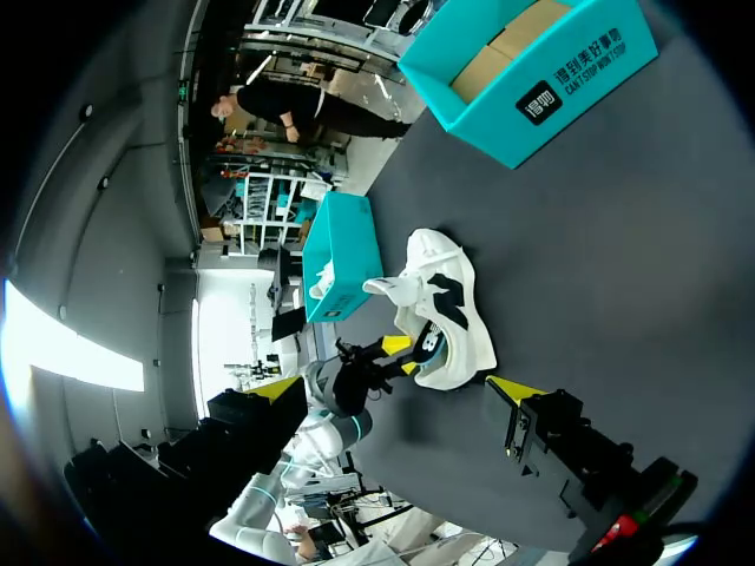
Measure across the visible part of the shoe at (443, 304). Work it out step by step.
Actual span ≈ 13.8 cm
Edge pixels: (400, 329), (474, 287)
Span in the image = sqrt((474 - 400)^2 + (329 - 287)^2) = 85 px
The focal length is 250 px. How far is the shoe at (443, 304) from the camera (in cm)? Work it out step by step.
Depth = focal length * actual span / span in the image = 250 * 13.8 / 85 = 40.6 cm
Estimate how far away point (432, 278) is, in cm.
38.9
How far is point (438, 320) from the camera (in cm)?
35.0
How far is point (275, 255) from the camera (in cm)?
435.2
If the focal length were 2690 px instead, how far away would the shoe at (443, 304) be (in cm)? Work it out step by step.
Depth = focal length * actual span / span in the image = 2690 * 13.8 / 85 = 436.7 cm
